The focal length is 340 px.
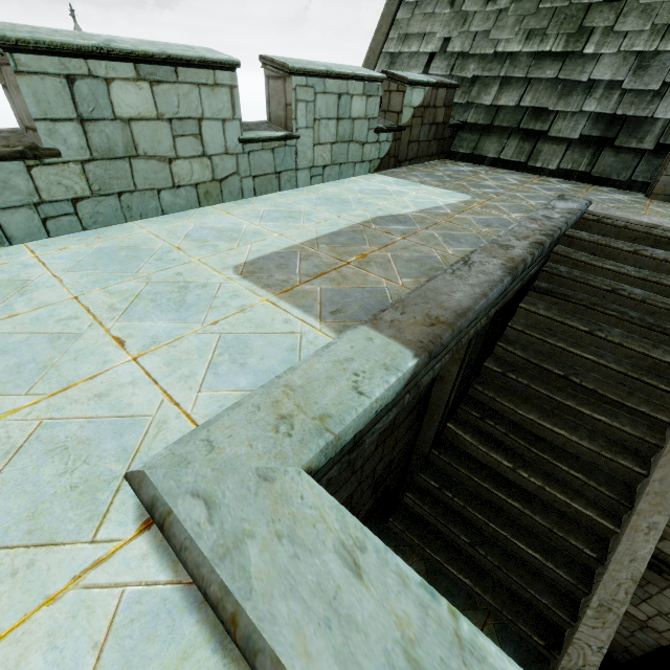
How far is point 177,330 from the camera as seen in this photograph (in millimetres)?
2393

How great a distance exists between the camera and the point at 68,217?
3.61 meters

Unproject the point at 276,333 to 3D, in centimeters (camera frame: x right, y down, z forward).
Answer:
(-42, -1, 242)

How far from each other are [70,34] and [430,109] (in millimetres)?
6942

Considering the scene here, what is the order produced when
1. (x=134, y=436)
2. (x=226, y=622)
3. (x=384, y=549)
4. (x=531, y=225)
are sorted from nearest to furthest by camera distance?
1. (x=226, y=622)
2. (x=384, y=549)
3. (x=134, y=436)
4. (x=531, y=225)

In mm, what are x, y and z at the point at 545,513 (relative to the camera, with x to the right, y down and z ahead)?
(2728, 2308, 4332)

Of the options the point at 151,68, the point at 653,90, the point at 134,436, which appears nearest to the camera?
the point at 134,436

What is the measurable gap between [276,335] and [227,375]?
0.49 metres

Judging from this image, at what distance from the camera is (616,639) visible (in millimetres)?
8891

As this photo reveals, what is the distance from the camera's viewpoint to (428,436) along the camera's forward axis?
4.99 metres

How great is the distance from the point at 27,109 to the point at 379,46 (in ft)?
36.4

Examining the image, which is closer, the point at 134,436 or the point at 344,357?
the point at 134,436

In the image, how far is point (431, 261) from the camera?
3.60m

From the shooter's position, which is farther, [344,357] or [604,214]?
[604,214]

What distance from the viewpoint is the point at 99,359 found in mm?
2109

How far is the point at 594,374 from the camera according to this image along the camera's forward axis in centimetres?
485

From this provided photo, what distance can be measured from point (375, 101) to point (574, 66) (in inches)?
208

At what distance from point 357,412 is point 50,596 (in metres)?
1.35

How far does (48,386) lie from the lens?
6.26ft

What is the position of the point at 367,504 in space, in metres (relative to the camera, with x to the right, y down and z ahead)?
(0.44, 2.28, 4.52)

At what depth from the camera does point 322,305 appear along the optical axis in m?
2.77

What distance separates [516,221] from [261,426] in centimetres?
492
